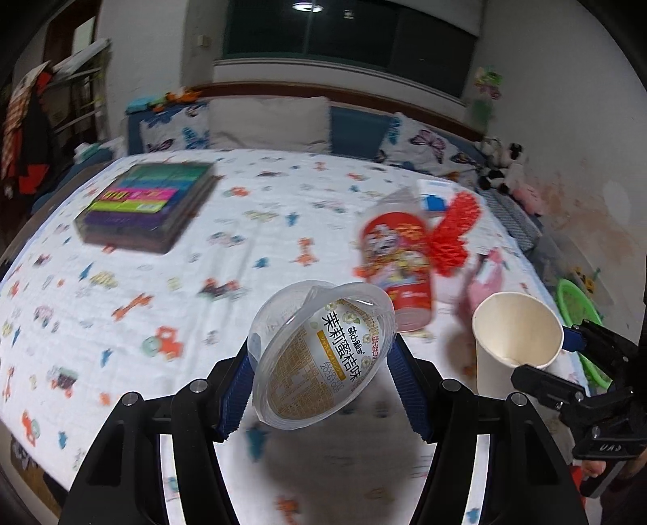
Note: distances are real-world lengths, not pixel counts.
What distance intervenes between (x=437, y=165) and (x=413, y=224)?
1.118 metres

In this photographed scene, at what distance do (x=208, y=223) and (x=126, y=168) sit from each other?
0.391 meters

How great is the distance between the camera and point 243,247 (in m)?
0.294

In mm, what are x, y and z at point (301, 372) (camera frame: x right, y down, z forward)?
(-9, 38, 92)

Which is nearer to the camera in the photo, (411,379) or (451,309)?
(411,379)

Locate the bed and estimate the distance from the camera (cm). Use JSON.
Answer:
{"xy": [121, 306], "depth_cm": 20.2}

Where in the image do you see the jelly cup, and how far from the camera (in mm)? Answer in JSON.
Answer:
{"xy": [320, 355], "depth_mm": 95}

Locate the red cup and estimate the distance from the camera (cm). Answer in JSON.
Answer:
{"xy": [398, 266], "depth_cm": 21.4}

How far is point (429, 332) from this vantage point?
241mm

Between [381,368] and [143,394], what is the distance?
0.685 ft

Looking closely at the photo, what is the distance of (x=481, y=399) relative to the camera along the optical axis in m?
0.067

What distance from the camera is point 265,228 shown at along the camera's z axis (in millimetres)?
327

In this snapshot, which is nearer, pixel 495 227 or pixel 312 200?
pixel 312 200

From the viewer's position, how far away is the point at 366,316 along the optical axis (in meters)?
0.103

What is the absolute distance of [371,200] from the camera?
1.382 feet

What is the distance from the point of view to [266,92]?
118.3cm

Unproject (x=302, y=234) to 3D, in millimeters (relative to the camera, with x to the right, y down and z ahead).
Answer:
(-27, -53, 325)

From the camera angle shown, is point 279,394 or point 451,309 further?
point 451,309

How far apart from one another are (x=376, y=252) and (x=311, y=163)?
1.171ft

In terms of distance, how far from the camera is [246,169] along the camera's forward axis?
44.7cm
